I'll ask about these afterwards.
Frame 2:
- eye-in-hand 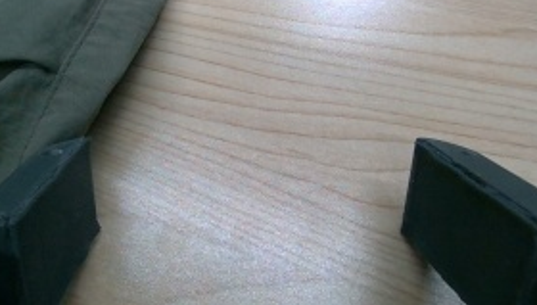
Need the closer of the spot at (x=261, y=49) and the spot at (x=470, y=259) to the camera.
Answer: The spot at (x=470, y=259) is nearer.
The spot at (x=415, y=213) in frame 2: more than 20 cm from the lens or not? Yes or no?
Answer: no
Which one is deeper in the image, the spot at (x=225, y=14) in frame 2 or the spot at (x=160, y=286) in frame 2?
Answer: The spot at (x=225, y=14) in frame 2.
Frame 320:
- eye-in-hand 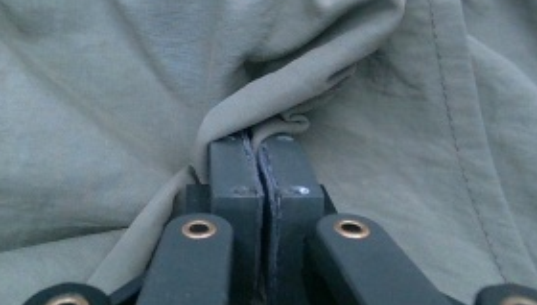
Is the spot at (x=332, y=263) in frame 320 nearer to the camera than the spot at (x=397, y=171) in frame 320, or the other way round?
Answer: The spot at (x=332, y=263) in frame 320 is closest.
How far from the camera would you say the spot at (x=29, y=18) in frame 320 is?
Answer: The camera is 12.6 cm from the spot at (x=29, y=18) in frame 320.
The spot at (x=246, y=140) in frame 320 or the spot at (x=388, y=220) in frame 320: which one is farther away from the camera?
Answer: Looks like the spot at (x=388, y=220) in frame 320.
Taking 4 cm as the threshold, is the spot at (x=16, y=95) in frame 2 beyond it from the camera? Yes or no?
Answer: yes
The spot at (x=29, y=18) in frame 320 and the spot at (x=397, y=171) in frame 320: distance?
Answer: ~13.3 cm
